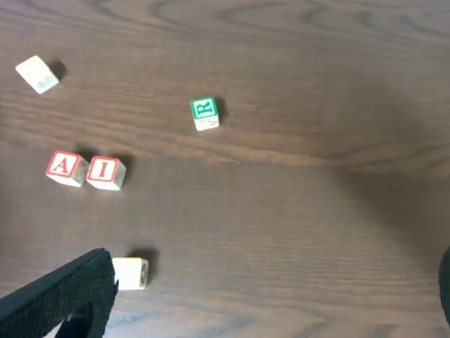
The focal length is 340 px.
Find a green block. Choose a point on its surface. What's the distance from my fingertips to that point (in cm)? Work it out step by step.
Where the fingertips would meet: pixel (270, 274), depth ≈ 9.5 cm
Green block: pixel (204, 106), depth ≈ 42.5 cm
Forward = object depth − fingertip depth = 42.5 − 9.5 = 33.0 cm
Right of the fingertips ≈ -8.4 cm
Down from the fingertips ≈ -9.1 cm
Distance = √(forward² + right² + down²) = √(33.0² + (-8.4)² + (-9.1)²) = 35.2 cm
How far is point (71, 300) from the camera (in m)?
0.078
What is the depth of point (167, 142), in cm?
43.3
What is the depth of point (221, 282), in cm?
37.4
